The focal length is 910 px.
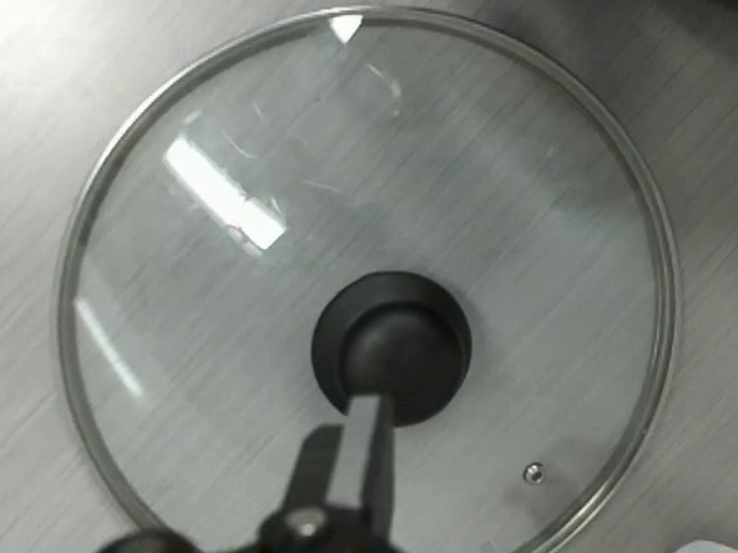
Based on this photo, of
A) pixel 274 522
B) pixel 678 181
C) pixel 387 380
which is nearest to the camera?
pixel 274 522

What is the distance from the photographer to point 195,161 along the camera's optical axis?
0.35 metres

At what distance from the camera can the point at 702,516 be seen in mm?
398

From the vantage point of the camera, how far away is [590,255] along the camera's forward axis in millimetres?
371

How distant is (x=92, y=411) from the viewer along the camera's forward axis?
369 mm

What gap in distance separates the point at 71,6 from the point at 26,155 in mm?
55

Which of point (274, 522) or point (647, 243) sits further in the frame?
point (647, 243)

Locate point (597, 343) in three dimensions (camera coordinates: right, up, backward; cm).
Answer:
(9.7, -2.8, -37.8)

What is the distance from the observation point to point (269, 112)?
35.3 cm

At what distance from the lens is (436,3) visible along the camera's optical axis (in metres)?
0.35

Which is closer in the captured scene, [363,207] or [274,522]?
[274,522]

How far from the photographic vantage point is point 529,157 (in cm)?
36.2

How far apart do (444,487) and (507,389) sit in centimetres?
5.1

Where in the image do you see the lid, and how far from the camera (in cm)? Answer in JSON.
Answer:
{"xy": [418, 176], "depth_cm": 36.1}

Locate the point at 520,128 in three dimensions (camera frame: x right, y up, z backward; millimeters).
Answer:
(60, 58, -360)

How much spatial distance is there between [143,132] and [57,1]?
0.05m

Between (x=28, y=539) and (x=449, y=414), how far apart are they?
175 mm

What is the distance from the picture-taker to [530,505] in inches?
15.32
